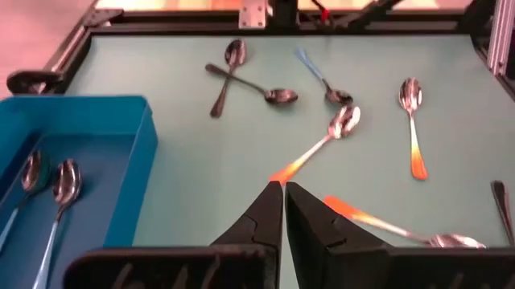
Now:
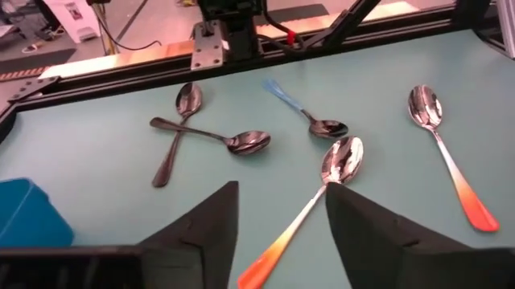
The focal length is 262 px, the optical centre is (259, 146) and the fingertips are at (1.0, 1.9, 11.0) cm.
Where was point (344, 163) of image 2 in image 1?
[346, 123]
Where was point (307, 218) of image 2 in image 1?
[315, 154]
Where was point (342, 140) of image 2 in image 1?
[347, 107]
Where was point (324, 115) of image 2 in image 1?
[338, 86]
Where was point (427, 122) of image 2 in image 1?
[408, 106]
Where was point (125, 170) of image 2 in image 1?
[188, 101]
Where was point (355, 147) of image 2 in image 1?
[355, 114]
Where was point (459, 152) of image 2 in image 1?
[423, 131]
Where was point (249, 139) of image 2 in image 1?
[283, 94]
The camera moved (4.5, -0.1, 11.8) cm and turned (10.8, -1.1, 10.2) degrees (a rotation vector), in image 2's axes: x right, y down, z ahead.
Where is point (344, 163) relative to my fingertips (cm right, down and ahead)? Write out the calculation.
Match in image 1: (346, 123)
Lens distortion: small
Without the rotation = (346, 123) rotated by (-10.8, 1.1, -10.2) degrees = (350, 157)
Disparity in x = 350 − 344 = 6 px, too small to triangulate
Depth ≈ 24.4 cm
Right of the camera = (x − centre x) × depth ÷ focal length = (344 − 259) × 24.4 ÷ 262 = 7.9 cm
Down from the camera = (y − centre y) × depth ÷ focal length = (163 − 146) × 24.4 ÷ 262 = 1.6 cm
Offset = (right, down, depth) − fingertips = (7.9, 1.6, 24.4) − (1.0, 1.9, 11.0) = (6.9, -0.3, 13.4) cm
Would closing now pinch that exact spot? no
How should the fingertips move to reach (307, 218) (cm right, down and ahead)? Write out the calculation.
Match in image 1: (315, 154)
Lens distortion: small
Without the rotation = (315, 154) rotated by (-10.8, 1.1, -10.2) degrees = (326, 193)
Disparity in y = 193 − 218 = -25 px
Pixels from centre = 193 − 146 = 47 px
Depth = (focal length × move down − pixels from centre × move ahead) ÷ disparity = (262 × (-0.1) − 47 × 11.8) ÷ (-25) = (-26.2 − 554.6) ÷ (-25) = -580.8 ÷ (-25) = 23.2 cm
Right of the camera = (x − centre x) × depth ÷ focal length = (307 − 259) × 23.2 ÷ 262 = 4.3 cm
Down from the camera = (y − centre y) × depth ÷ focal length = (218 − 146) × 23.2 ÷ 262 = 6.4 cm
Offset = (right, down, depth) − fingertips = (4.3, 6.4, 23.2) − (1.0, 1.9, 11.0) = (3.3, 4.5, 12.2) cm
Would closing now pinch that exact spot? no
